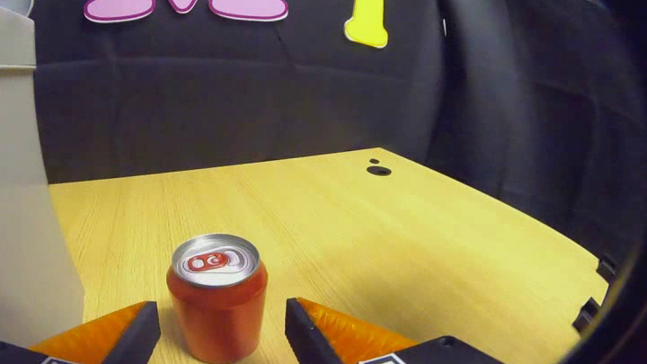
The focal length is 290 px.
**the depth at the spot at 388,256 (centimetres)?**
Roughly 37.5 cm.

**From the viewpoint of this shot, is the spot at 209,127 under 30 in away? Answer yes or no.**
Yes.

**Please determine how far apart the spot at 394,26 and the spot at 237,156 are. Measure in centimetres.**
Roughly 54.9 cm.

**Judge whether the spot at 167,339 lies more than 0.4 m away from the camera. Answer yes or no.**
No.

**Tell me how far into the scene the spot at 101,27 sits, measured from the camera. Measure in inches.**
Roughly 10.9 in.

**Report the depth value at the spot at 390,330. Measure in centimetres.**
Roughly 25.7 cm.

